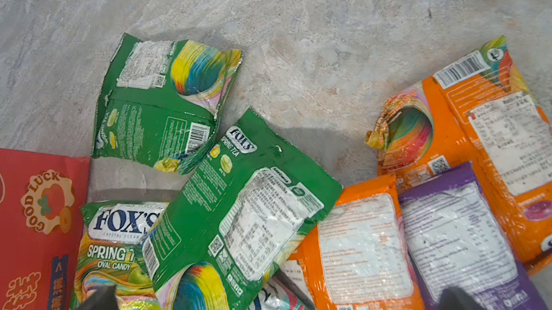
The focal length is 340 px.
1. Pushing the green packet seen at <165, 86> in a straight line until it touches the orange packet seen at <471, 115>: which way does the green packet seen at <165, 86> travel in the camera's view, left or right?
right
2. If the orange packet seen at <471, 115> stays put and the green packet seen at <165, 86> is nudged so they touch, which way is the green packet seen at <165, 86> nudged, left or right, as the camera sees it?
right
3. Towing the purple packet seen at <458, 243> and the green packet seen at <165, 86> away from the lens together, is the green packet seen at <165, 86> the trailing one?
no
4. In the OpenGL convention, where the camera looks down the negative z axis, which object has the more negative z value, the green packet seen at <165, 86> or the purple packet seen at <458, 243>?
the green packet
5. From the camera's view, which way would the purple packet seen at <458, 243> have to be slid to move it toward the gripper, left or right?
left
